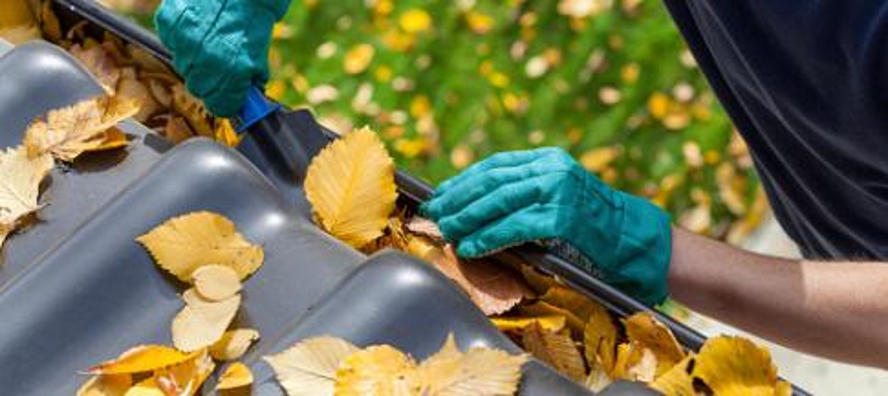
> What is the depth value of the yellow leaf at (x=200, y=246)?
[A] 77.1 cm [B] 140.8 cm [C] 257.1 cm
B
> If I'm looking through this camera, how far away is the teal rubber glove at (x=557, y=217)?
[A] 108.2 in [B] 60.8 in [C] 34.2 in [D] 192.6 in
B
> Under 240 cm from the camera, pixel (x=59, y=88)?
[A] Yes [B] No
A
